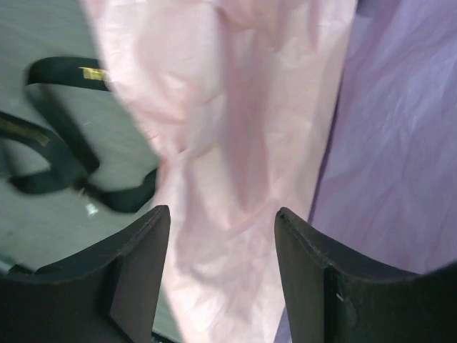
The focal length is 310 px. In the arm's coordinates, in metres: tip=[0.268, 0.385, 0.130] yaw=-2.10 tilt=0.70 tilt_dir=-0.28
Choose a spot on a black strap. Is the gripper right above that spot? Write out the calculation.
Black strap: at (75, 71)
Where the gripper would land: (249, 171)
Offset right in the picture ≈ -0.151 m
Offset up in the picture ≈ 0.083 m
Picture right, in the arm's axes = (cos(yaw), sin(yaw)) = (cos(-2.10), sin(-2.10)) = (-0.505, -0.863)
Picture up, in the arm's axes = (-sin(yaw), cos(yaw)) = (0.863, -0.505)
Move = offset right × picture right + offset up × picture up = -0.151 × (-0.505, -0.863) + 0.083 × (0.863, -0.505) = (0.148, 0.088) m
Target = tip + move = (0.268, 0.385) + (0.148, 0.088) = (0.416, 0.473) m
Distance to move = √(0.148² + 0.088²) = 0.172 m
Lined up (within 0.02 m)? 0.172 ≥ 0.02, so no
